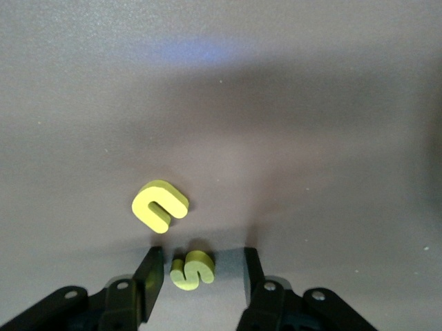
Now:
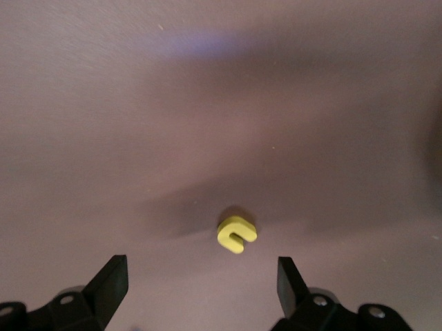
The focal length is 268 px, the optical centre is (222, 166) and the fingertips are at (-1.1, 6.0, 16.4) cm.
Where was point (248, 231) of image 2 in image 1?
[176, 203]
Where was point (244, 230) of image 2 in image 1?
[170, 201]
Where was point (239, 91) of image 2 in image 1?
out of view
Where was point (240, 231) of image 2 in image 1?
[164, 201]
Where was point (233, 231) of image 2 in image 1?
[154, 199]
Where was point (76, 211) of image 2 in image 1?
out of view
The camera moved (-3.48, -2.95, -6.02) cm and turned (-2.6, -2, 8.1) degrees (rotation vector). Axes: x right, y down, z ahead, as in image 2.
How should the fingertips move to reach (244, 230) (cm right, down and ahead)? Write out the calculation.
Same point in image 1: (170, 201)
Lens distortion: small
Without the rotation = (170, 201) rotated by (2.6, 2, -8.1) degrees = (184, 195)
Disparity in x = 184 - 244 = -60 px
Pixels from centre = 184 - 222 = -38 px
Depth = (focal length * move right - pixels from centre * move ahead) / disparity = (268 * (-3.48) - (-38) * (-6.02)) / (-60) = (-932.64 - 228.76) / (-60) = -1161.4 / (-60) = 19.4 cm
Right of the camera = (x - centre x) * depth / focal length = (244 - 222) * 19.4 / 268 = 1.6 cm
Down from the camera = (y - centre y) * depth / focal length = (230 - 166) * 19.4 / 268 = 4.6 cm
Offset = (right, down, depth) - fingertips = (1.6, 4.6, 19.4) - (-1.1, 6.0, 16.4) = (2.7, -1.4, 3.0) cm
Is that point where the fingertips would close? no
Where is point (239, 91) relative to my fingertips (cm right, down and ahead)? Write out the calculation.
Same point in image 1: out of view, so can't triangulate
Depth by eye ≈ 15.3 cm
Right of the camera = (x - centre x) * depth / focal length = (239 - 222) * 15.3 / 268 = 1.0 cm
Down from the camera = (y - centre y) * depth / focal length = (91 - 166) * 15.3 / 268 = -4.3 cm
Offset = (right, down, depth) - fingertips = (1.0, -4.3, 15.3) - (-1.1, 6.0, 16.4) = (2.1, -10.3, -1.1) cm
Is that point where the fingertips would close? no
